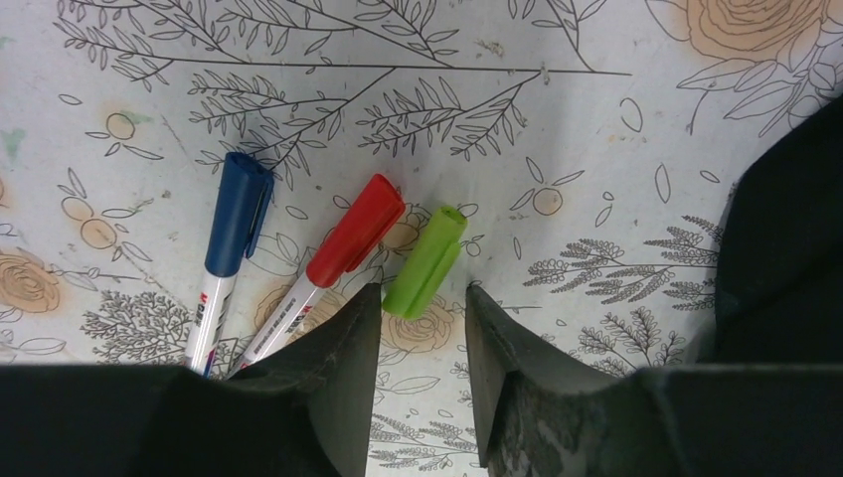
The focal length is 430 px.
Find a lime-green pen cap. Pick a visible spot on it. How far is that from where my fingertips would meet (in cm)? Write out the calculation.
Where the fingertips would meet: at (422, 293), depth: about 14.9 cm
Lime-green pen cap: at (434, 253), depth: about 13.7 cm
Forward = object depth - fingertip depth = 13.7 - 14.9 = -1.2 cm
Right of the fingertips: about 0.4 cm
Down from the fingertips: about -1.4 cm
Distance = sqrt(forward^2 + right^2 + down^2) = sqrt((-1.2)^2 + 0.4^2 + (-1.4)^2) = 1.9 cm
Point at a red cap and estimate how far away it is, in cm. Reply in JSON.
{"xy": [376, 211], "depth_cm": 12.8}
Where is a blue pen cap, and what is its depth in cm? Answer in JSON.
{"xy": [244, 196], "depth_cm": 12.7}
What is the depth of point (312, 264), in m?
0.139
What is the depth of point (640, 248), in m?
0.141
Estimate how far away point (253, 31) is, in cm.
11.5
